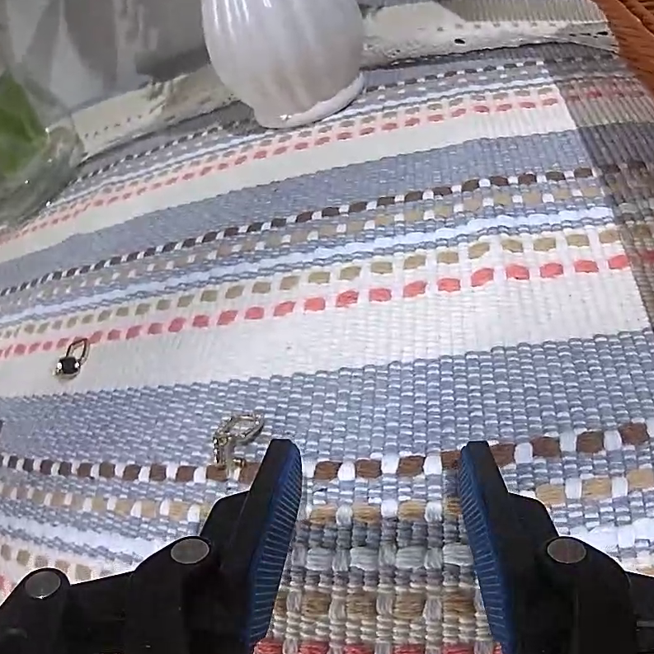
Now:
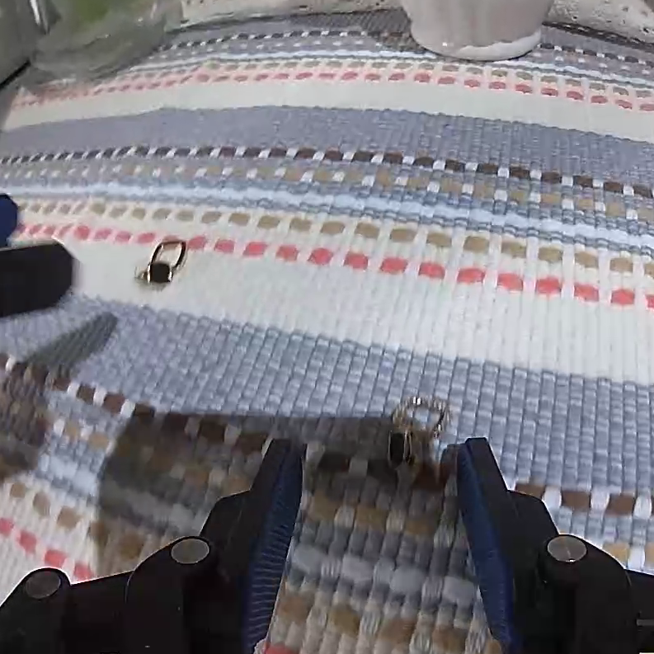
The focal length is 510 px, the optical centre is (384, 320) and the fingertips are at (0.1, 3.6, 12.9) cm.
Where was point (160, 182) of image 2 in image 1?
[71, 297]
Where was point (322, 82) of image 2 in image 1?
[185, 181]
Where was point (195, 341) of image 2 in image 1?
[96, 409]
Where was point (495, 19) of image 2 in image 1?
[309, 84]
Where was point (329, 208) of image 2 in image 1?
[184, 285]
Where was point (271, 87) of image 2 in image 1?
[148, 197]
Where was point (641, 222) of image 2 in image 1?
[437, 218]
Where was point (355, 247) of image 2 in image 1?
[201, 311]
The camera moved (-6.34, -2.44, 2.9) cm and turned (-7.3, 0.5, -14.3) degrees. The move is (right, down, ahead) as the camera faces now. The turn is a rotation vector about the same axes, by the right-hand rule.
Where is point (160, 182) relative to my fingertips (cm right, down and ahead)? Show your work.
In image 1: (71, 297)
Lens distortion: too large to triangulate
Depth by eye ~ 20.9 cm
Right of the camera ~ -10.2 cm
Down from the camera ~ -6.3 cm
From the fingertips = (right, down, depth) - fingertips = (-10.2, -6.3, 20.9) - (0.1, 3.6, 12.9) = (-10.3, -9.9, 8.0) cm
Would the fingertips close on that exact spot? no
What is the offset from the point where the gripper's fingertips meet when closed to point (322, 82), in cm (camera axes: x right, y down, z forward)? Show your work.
In image 1: (185, 181)
Lens distortion: too large to triangulate
Depth by eye ~ 24.3 cm
Right of the camera ~ -3.3 cm
Down from the camera ~ -12.4 cm
From the fingertips = (right, down, depth) - fingertips = (-3.3, -12.4, 24.3) - (0.1, 3.6, 12.9) = (-3.4, -16.0, 11.4) cm
Would the fingertips close on that exact spot? no
